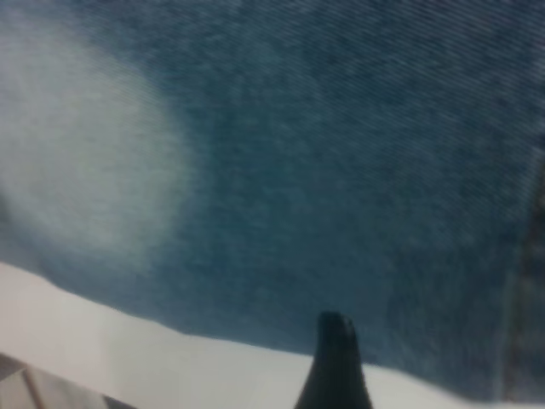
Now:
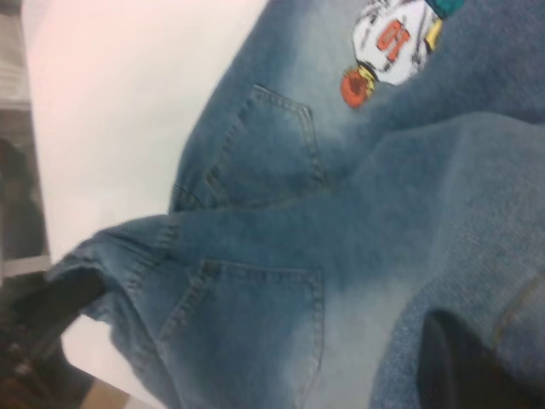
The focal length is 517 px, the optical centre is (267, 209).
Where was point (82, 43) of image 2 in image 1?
out of view
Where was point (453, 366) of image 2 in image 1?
on the gripper
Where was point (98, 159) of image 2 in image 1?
out of view
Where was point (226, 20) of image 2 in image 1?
out of view
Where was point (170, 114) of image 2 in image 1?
out of view
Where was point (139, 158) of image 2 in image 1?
out of view
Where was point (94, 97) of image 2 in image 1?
out of view
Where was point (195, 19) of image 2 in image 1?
out of view
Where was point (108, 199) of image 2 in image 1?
out of view
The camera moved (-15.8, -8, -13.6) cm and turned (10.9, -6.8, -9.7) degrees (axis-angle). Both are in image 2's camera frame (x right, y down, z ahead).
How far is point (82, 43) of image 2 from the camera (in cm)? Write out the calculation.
In image 1: out of view, so can't triangulate
Depth ≈ 69.1 cm
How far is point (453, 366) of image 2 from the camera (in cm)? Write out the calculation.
In image 1: it moves with the camera, so can't triangulate
Depth ≈ 9.7 cm
